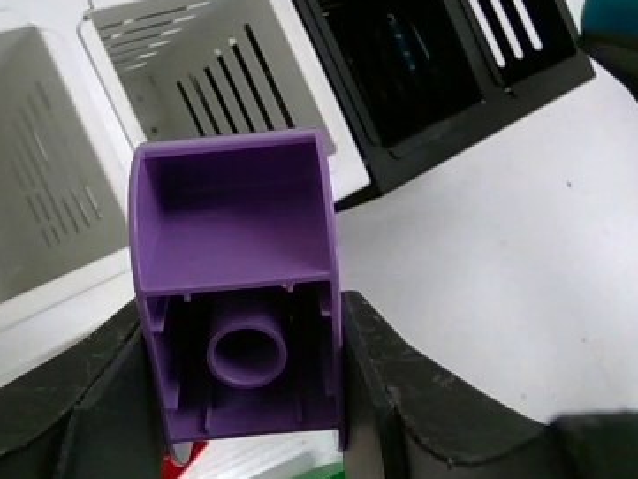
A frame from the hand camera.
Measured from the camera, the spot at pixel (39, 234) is 28.0 centimetres away.
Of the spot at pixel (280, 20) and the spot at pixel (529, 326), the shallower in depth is the spot at pixel (280, 20).
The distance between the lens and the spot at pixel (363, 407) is 9.2 centimetres.
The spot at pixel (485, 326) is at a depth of 48.9 centimetres.
